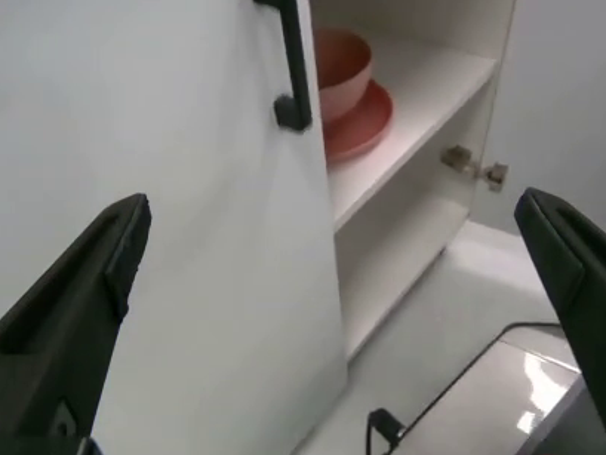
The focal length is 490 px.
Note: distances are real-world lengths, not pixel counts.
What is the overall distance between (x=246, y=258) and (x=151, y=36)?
163 millimetres

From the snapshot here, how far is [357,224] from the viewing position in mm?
842

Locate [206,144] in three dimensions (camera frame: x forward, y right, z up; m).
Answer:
(0.259, -0.051, 0.044)

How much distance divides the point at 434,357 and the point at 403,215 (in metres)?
0.248

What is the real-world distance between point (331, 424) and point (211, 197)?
1.902 feet

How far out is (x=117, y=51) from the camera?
19.8 centimetres

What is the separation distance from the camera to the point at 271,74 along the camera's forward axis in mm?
276

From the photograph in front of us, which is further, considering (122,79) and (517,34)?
(517,34)

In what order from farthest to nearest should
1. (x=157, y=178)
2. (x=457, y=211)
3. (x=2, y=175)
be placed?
(x=457, y=211)
(x=157, y=178)
(x=2, y=175)

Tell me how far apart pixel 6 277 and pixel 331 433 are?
0.638 meters

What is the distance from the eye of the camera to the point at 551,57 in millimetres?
608

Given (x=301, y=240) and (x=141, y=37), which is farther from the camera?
(x=301, y=240)

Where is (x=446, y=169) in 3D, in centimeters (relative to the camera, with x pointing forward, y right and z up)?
(81.6, 24.1, 9.6)

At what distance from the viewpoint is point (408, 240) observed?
2.701 feet

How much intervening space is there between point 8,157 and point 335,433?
676 millimetres

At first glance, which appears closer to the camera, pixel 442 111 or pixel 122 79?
pixel 122 79

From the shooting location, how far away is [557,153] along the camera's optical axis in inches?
27.08

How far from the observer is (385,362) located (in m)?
0.811

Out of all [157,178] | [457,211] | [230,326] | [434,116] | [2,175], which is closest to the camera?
[2,175]

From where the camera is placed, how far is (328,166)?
54.1cm

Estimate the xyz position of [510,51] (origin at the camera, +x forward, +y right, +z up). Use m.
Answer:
(0.632, 0.269, 0.228)

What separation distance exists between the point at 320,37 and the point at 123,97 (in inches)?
17.38

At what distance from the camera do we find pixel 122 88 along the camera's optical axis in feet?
0.680
